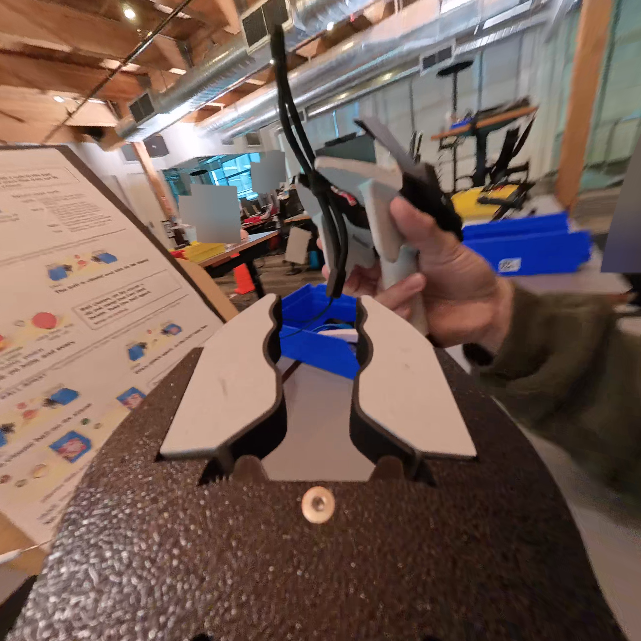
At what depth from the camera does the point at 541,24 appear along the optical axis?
420.2cm

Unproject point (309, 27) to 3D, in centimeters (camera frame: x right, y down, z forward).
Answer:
(-11.7, -326.6, 299.5)

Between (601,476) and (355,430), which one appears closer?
(355,430)

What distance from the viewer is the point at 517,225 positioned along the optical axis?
79.4 cm

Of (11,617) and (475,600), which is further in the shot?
(11,617)

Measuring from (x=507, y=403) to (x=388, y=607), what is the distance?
0.842 feet

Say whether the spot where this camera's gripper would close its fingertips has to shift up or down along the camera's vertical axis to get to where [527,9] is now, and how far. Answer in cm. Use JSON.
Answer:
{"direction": "up", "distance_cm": 466.8}

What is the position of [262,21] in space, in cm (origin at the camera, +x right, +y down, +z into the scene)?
(-63.9, -330.1, 296.7)

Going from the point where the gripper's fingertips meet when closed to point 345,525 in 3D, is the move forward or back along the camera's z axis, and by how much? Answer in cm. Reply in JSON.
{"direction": "back", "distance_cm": 9.7}

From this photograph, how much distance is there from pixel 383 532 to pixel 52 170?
565 millimetres

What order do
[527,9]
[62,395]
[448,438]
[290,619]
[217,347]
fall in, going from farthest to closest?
[527,9], [62,395], [217,347], [448,438], [290,619]

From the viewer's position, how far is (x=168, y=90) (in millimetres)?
4069

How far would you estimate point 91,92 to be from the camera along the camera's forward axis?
12.542ft

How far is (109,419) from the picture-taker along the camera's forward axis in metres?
0.29

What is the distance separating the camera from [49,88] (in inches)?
151.36

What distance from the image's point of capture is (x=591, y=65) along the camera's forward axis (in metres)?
2.49

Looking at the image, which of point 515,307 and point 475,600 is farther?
point 515,307

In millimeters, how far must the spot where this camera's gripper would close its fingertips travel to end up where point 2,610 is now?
523

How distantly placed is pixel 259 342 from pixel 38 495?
1.018 ft

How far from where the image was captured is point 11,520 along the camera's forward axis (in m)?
0.23

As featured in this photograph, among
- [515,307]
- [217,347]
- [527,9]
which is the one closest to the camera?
[217,347]

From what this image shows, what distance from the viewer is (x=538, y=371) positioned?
0.731ft

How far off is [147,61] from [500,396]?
5786mm

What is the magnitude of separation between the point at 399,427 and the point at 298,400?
45.1 centimetres

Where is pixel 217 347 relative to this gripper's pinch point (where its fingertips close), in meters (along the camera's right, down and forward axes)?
(-0.035, 0.020, -0.051)

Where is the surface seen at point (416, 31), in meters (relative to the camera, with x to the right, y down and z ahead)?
(1.479, -4.474, 4.159)

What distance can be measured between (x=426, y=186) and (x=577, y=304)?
0.540 feet
